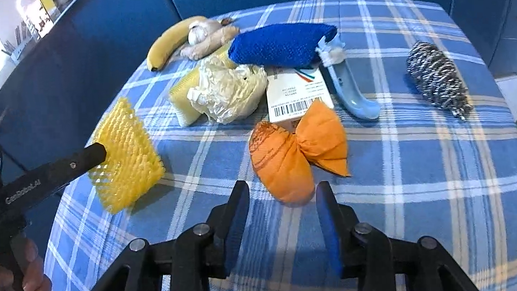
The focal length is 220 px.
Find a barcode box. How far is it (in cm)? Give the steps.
Position in the image: (293, 89)
Edge pixels: (267, 99), (330, 98)
Apparent size = sqrt((330 - 267)^2 + (99 - 98)^2) = 63 px
True size ≈ 5.1 cm
Distance from the camera = focal length * true size / apparent size = 220 * 5.1 / 63 = 17.8 cm
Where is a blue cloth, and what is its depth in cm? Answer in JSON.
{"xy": [283, 45], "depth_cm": 17.5}
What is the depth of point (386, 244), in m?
0.067
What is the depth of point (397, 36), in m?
0.226
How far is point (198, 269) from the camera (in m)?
0.056
